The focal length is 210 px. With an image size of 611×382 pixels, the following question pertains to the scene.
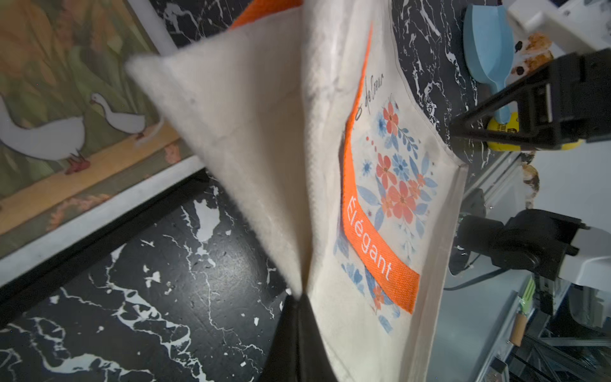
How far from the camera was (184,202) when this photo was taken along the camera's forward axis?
20.5cm

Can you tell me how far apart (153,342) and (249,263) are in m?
0.111

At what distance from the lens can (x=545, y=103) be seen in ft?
0.562

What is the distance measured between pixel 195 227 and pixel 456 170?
41.6 centimetres

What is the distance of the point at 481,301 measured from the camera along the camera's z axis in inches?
20.36

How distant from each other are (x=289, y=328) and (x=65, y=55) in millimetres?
213

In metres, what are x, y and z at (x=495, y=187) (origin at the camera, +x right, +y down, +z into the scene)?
(0.446, 0.004, 0.483)

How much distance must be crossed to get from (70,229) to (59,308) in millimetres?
76

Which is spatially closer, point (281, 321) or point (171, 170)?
point (281, 321)

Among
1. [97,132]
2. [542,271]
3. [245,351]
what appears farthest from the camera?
[542,271]

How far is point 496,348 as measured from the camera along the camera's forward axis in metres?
0.580

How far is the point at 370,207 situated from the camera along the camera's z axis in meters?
0.238

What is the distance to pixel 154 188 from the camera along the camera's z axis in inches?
6.65

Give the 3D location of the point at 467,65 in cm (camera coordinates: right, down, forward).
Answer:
(30.4, -20.4, 38.4)

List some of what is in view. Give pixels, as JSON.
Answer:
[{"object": "cloth", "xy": [264, 132]}]

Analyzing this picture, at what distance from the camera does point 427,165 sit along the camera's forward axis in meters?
0.324

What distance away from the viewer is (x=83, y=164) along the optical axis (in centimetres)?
15.3

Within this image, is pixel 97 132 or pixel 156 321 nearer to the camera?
pixel 97 132
